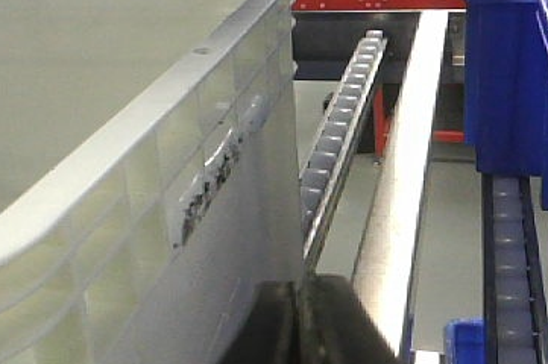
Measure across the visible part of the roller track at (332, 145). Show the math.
True span ≈ 4.0 cm
Endpoints: (315, 140), (352, 152)
Span in the image = √((352 − 315)² + (152 − 140)²) = 39 px
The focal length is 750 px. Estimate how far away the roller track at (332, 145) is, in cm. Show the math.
Depth = focal length × true span / span in the image = 750 × 4.0 / 39 = 76.9 cm
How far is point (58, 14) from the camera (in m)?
0.42
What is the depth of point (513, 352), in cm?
46.3
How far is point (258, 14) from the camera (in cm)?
32.3
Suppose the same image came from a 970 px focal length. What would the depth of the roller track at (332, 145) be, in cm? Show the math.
Depth = focal length × true span / span in the image = 970 × 4.0 / 39 = 99.5 cm
